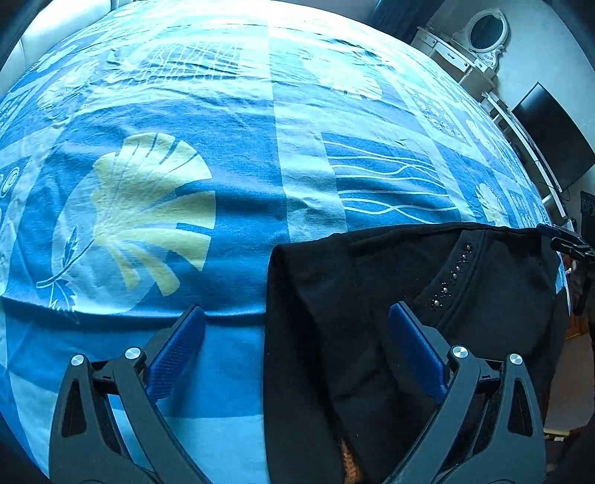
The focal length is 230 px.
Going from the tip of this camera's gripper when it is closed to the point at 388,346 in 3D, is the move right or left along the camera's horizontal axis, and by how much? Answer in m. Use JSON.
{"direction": "right", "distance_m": 0.051}

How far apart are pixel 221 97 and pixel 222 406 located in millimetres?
224

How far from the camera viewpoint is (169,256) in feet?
0.34

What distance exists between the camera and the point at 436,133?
0.862 feet

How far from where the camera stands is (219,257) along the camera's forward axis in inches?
4.45

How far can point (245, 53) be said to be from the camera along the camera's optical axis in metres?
0.22

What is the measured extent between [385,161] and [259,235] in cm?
13.5

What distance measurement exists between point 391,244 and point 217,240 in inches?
4.10

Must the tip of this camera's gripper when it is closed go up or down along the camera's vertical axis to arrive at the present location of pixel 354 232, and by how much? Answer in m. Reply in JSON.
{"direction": "up", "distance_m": 0.039}

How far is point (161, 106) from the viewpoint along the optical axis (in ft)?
0.47

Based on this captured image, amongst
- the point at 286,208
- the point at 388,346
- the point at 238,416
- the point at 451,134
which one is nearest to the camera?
the point at 238,416

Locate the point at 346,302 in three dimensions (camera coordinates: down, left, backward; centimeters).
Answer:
(3.3, -2.5, -11.3)

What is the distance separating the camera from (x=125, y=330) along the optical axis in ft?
0.27

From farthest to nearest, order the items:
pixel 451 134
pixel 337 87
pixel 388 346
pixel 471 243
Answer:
pixel 451 134
pixel 337 87
pixel 471 243
pixel 388 346

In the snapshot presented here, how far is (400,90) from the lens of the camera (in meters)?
0.30

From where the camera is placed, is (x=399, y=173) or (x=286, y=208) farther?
(x=399, y=173)

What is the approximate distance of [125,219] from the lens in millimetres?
103

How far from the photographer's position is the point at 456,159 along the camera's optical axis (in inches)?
9.79

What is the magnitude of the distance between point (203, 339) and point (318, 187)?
0.11 metres

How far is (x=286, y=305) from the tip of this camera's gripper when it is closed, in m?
0.02

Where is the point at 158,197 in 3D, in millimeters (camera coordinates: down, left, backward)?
(-25, 82, -115)

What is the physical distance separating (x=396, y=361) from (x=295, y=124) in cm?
18.6

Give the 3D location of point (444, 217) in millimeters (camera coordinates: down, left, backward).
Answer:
(-21, -136, -179)

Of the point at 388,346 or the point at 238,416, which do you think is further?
the point at 388,346

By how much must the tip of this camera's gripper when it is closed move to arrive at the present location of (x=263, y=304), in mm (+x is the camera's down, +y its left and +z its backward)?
(-3, 17, 21)

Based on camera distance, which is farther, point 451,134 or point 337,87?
point 451,134

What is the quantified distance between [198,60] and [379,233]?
27.4 cm
